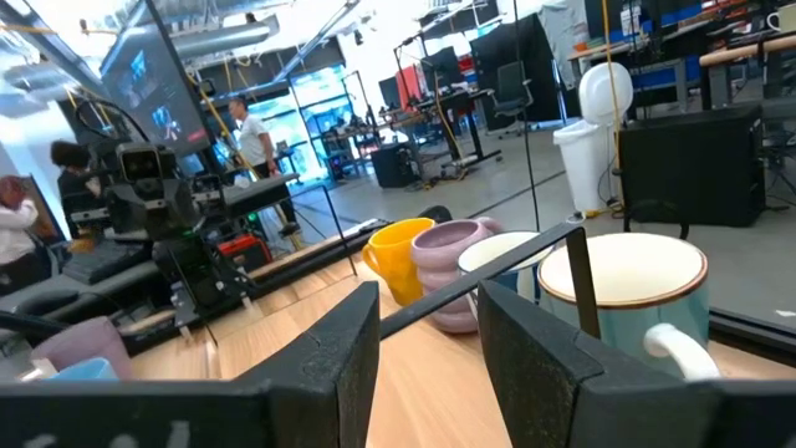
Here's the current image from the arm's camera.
Q1. If both were identical tools, which would look larger to this wrist camera, the lavender mug seen at 440,266 or the blue mug seen at 648,266?
A1. the blue mug

Q2. If a portrait-mode effect kept the foreground crisp and blurred the background, which of the lavender mug seen at 440,266 or the blue mug seen at 648,266 would end up blurrier?
A2. the lavender mug

Q3. Panning a tight window horizontally from the blue mug seen at 648,266 toward the lavender mug seen at 440,266: is that a pan to the right or left?
A3. left

Q4. To get the blue mug seen at 648,266 centred in the shot as soon as possible, should the camera turn left or right?
A4. right

